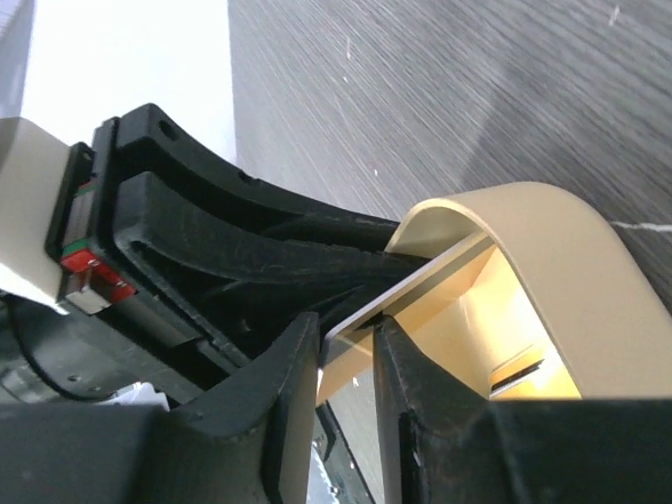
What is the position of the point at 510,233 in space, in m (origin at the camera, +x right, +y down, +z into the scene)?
(0.045, -0.005, 0.125)

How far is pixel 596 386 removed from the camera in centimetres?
10.9

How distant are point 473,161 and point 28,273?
152 millimetres

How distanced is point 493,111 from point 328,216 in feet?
0.230

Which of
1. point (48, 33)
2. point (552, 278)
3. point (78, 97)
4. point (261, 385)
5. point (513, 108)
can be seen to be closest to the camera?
point (261, 385)

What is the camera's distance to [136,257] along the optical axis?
0.419 ft

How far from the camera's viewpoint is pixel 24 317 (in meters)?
0.159

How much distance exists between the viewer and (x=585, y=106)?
140 mm

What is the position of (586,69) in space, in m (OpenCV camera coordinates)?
(0.070, -0.051, 0.136)

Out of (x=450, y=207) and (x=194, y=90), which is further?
(x=194, y=90)

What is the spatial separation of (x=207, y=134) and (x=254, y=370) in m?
0.608

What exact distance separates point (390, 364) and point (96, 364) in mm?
108

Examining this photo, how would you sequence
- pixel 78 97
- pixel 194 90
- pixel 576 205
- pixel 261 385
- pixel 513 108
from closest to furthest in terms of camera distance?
pixel 261 385 < pixel 576 205 < pixel 513 108 < pixel 78 97 < pixel 194 90

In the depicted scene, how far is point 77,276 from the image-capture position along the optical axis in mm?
128

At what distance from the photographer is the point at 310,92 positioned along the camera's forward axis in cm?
33.0

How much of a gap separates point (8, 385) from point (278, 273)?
9.6cm

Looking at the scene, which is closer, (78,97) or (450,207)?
(450,207)

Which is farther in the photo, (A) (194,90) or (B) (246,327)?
(A) (194,90)

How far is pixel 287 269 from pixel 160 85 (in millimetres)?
511

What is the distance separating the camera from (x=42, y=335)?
0.158 metres

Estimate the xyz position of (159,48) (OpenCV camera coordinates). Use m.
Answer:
(-0.195, -0.225, 0.556)

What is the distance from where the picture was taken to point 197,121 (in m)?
0.640

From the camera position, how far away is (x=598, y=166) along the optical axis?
0.140 metres
